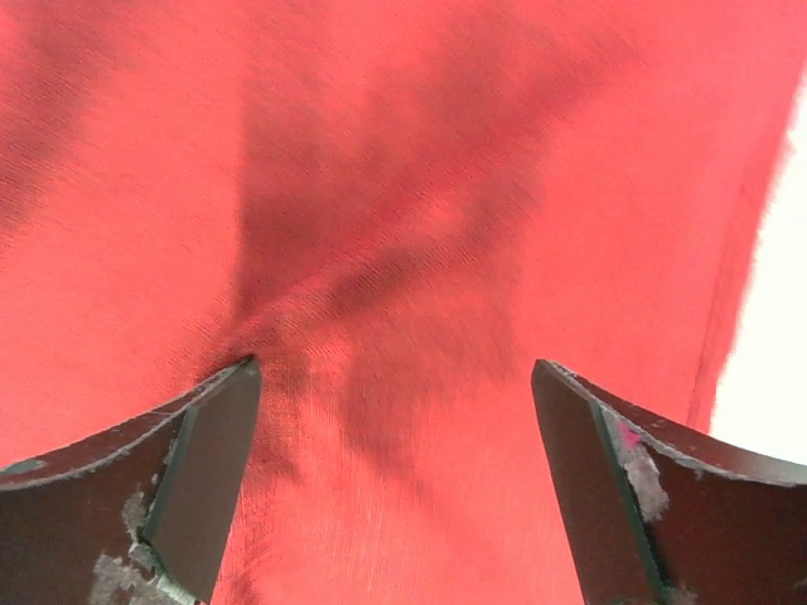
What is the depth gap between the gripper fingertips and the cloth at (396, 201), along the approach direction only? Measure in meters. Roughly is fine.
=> ~0.05 meters
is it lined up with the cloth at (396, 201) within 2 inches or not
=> yep
